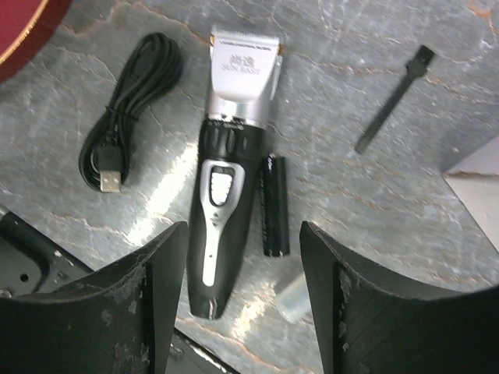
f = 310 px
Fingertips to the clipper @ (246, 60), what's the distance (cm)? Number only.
9.8
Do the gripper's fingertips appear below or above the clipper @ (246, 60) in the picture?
below
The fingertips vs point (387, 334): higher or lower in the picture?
higher
